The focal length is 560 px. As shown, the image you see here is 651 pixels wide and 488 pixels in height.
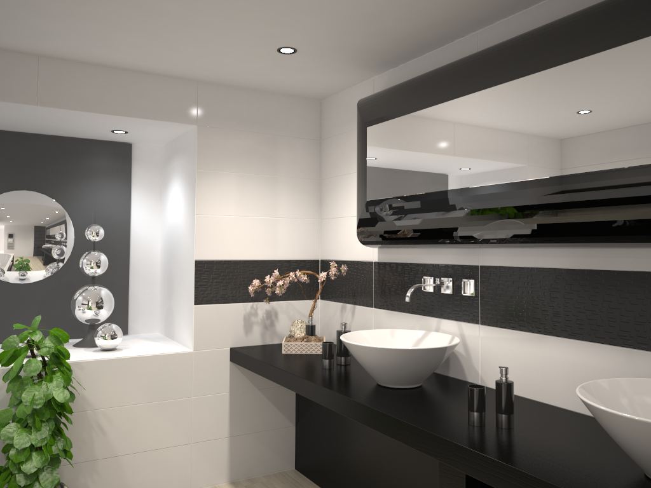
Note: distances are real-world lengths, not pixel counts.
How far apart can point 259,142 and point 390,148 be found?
3.88 ft

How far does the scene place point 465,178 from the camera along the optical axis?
7.82ft

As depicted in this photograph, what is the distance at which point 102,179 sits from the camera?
4006 millimetres

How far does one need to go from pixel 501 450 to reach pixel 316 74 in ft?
7.78

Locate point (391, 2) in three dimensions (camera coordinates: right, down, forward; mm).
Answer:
(283, -952, 2401)

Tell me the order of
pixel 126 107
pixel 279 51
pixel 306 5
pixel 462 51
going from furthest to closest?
pixel 126 107 → pixel 279 51 → pixel 462 51 → pixel 306 5

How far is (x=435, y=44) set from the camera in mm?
2885

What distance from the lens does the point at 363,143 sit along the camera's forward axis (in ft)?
10.1

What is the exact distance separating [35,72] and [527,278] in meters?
2.75

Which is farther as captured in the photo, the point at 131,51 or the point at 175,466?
the point at 175,466

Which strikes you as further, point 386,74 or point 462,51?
point 386,74

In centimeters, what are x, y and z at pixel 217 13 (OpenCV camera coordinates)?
(-48, -95, 252)

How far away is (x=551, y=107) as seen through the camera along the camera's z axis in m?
2.02

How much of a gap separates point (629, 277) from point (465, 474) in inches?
36.1

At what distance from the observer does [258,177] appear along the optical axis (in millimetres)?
3724

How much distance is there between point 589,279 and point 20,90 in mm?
2945

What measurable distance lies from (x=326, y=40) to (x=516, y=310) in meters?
1.59

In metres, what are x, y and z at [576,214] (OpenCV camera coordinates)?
(0.87, -0.04, 1.96)

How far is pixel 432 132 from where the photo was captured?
2.57 metres

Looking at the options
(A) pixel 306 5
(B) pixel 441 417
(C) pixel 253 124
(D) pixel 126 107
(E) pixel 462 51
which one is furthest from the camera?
(C) pixel 253 124

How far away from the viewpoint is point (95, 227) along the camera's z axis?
364 cm

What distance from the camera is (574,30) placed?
6.48 feet

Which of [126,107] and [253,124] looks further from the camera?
[253,124]
